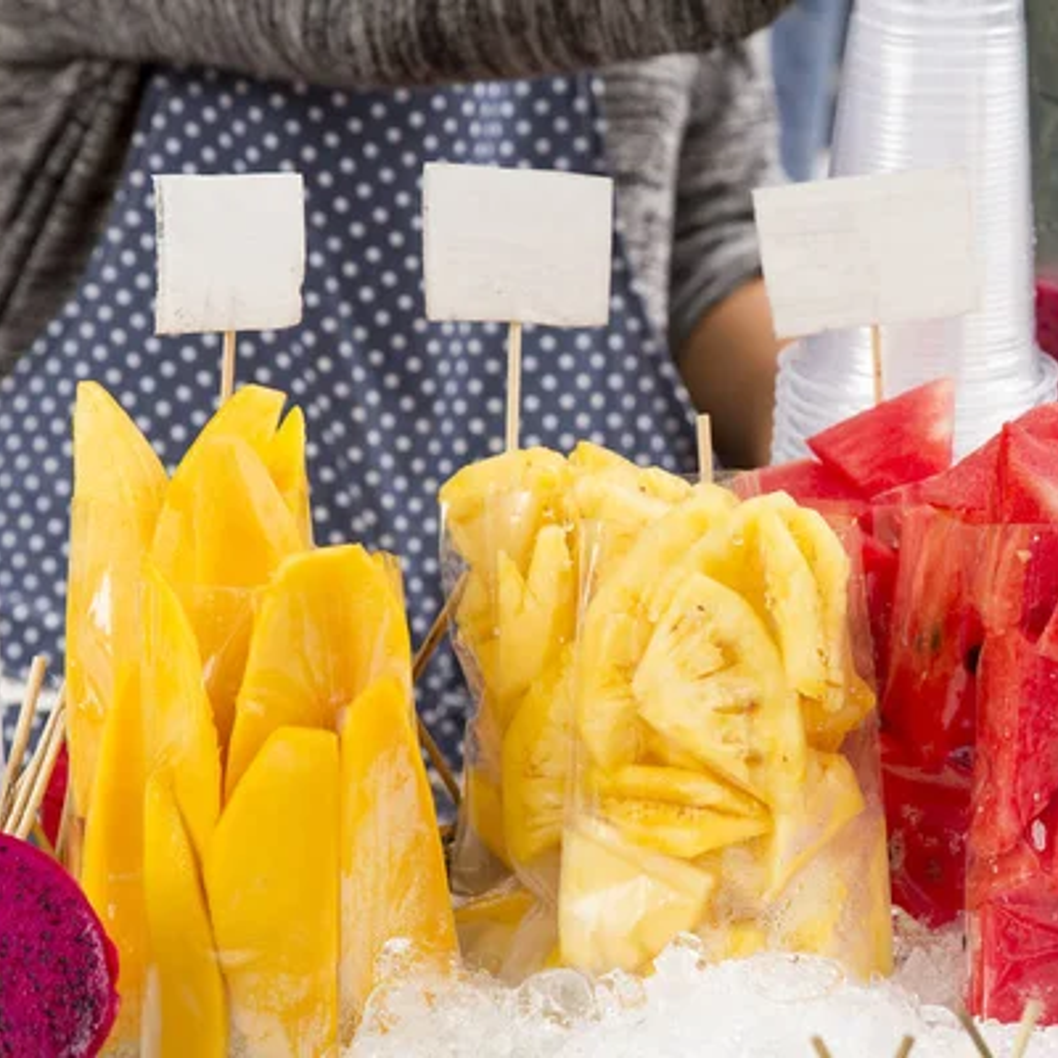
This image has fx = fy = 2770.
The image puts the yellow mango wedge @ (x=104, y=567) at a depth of 37.3 inches.
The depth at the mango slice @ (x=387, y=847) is 36.2 inches.
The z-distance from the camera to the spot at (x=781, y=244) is 40.1 inches.
